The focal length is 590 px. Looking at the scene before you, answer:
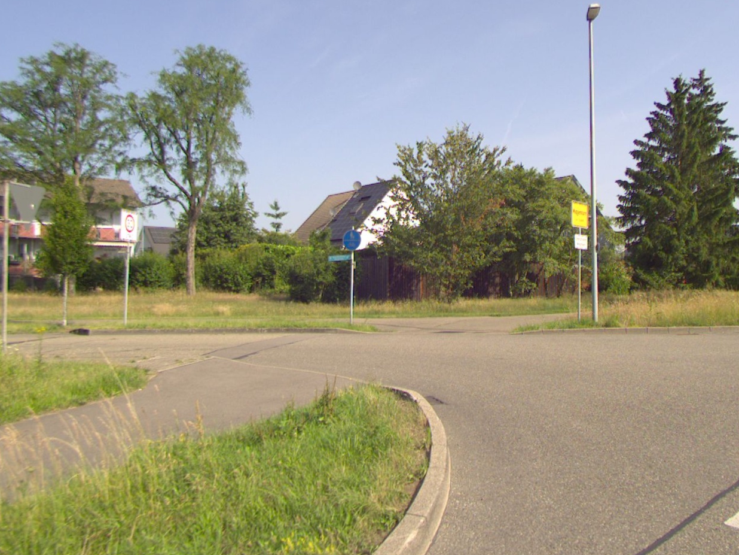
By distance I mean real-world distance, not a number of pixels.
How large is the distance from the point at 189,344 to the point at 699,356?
34.0 ft

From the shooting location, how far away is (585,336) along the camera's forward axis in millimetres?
13484

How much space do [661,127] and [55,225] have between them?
3859 centimetres

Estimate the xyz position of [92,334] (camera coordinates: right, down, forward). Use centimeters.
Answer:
(-772, 152, 1683)

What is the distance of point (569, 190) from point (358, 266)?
1212 cm

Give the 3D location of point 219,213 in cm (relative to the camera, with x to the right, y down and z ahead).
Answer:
(-1347, -556, 5367)

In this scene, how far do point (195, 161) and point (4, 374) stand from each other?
2753 centimetres

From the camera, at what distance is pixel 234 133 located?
114 ft

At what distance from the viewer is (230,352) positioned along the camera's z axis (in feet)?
39.6

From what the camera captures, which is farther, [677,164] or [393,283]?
[677,164]

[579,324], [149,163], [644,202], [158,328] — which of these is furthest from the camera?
[644,202]

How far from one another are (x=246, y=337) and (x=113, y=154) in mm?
19601

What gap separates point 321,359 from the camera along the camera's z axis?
10.7 meters

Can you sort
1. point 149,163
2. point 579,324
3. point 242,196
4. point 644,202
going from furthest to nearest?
point 242,196, point 644,202, point 149,163, point 579,324

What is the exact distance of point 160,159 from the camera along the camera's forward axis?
104ft

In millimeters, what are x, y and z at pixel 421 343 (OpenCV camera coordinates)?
(1101, 1349, 12557)

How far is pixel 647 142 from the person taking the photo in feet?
137

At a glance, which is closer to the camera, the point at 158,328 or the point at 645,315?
the point at 645,315

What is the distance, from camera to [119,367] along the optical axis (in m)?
8.69

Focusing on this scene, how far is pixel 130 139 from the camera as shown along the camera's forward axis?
3118 centimetres

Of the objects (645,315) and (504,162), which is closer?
(645,315)

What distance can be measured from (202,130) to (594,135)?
20747mm

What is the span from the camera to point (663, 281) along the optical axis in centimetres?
3806
